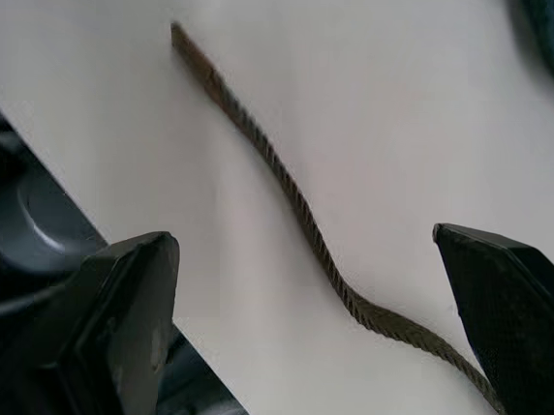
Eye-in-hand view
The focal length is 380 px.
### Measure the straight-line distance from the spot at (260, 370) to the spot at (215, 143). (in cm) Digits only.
10.8

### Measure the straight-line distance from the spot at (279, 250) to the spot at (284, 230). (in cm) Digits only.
0.9

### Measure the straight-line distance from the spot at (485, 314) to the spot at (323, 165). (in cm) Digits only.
11.8

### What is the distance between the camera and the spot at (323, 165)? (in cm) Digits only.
18.5

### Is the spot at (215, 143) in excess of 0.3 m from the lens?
Nope

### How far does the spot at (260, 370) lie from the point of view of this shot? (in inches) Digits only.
7.0

